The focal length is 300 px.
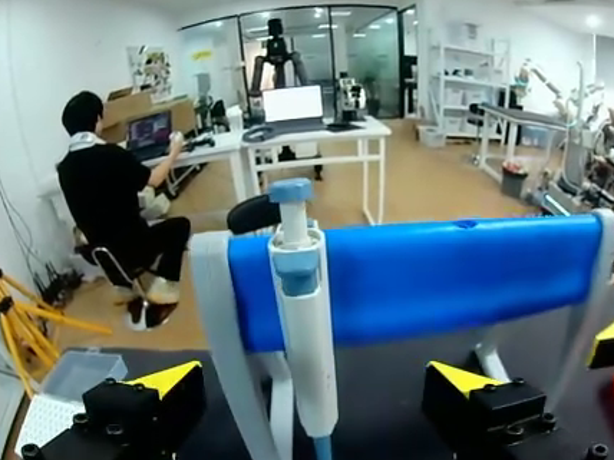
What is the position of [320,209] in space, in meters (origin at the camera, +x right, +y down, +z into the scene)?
(0.110, -0.162, 2.452)

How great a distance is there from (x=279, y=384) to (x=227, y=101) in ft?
18.36

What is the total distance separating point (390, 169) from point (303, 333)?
3.17m

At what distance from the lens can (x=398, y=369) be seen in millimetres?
359

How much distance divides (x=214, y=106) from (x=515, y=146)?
16.377 feet

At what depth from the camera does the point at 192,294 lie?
66.05 inches

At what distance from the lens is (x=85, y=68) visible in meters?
2.18

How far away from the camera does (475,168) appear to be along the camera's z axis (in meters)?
3.06

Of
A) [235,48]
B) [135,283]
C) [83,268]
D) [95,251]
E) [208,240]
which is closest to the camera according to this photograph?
[208,240]

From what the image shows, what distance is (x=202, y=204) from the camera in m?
2.73

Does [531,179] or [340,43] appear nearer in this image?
[531,179]

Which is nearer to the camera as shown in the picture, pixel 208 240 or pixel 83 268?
pixel 208 240

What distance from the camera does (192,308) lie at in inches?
62.00

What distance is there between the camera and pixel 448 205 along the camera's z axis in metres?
2.34

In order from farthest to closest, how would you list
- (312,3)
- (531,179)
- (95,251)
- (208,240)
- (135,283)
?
(312,3)
(531,179)
(135,283)
(95,251)
(208,240)

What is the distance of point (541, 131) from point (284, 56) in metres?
4.21

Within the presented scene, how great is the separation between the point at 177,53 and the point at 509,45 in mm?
5406

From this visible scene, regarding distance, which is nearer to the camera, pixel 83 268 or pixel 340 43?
pixel 83 268

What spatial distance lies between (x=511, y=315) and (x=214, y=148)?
158.8cm

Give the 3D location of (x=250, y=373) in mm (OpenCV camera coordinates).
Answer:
(-35, 88, 171)

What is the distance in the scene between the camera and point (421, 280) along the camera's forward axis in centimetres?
15.7

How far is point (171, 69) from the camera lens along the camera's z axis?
164.43 inches

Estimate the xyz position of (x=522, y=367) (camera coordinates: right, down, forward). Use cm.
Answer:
(30.6, 18.7, 31.8)
